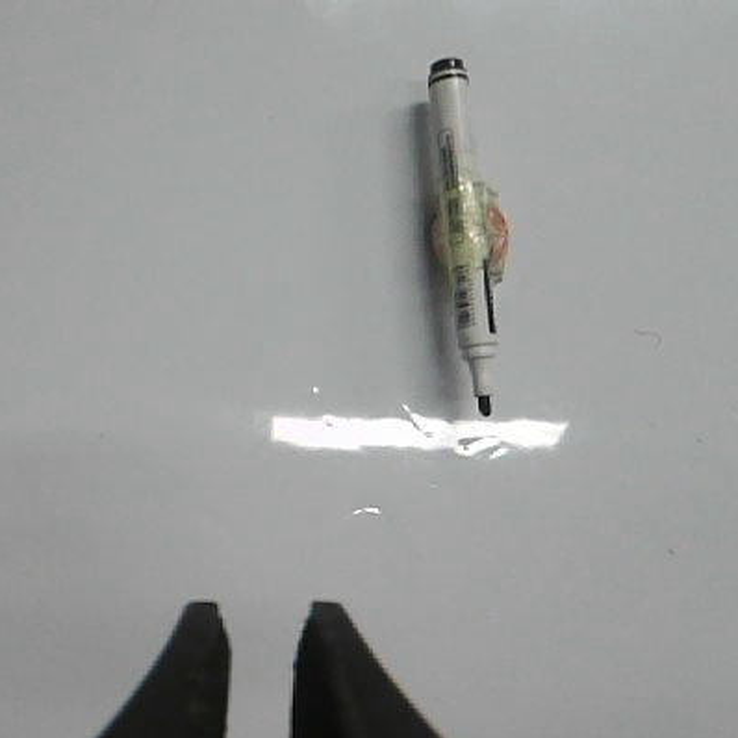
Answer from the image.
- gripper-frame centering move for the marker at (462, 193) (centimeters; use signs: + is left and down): -8, -3
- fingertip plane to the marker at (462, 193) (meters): 0.25
